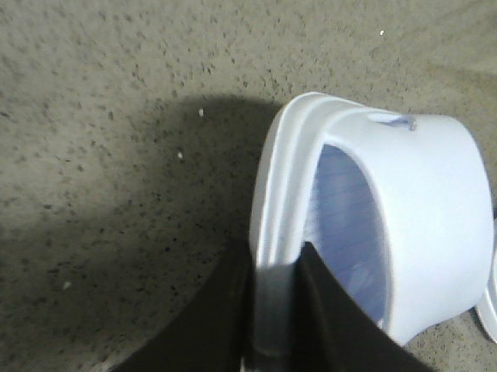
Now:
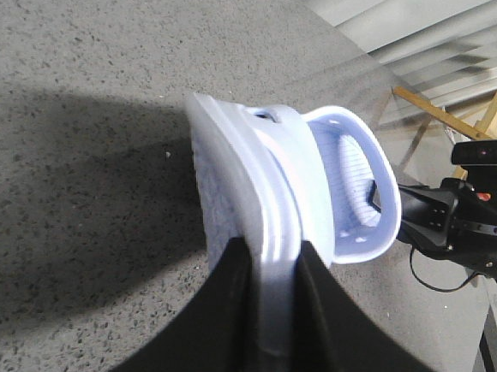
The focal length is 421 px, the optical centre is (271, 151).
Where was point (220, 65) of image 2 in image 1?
[370, 4]
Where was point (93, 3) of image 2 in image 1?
out of view
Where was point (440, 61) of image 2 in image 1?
out of view
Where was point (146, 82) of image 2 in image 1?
[302, 29]
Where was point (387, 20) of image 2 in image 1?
out of view
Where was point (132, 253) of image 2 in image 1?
hidden
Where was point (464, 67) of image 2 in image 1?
out of view
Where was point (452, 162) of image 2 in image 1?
out of view
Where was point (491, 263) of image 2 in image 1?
out of view
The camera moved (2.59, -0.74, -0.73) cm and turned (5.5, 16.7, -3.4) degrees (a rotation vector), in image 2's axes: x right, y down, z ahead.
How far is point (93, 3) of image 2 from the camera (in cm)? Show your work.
Same point in image 1: out of view, so can't triangulate
Depth ≈ 25.5 cm
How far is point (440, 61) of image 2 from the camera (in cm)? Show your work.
Same point in image 1: out of view, so can't triangulate
Depth ≈ 102.9 cm
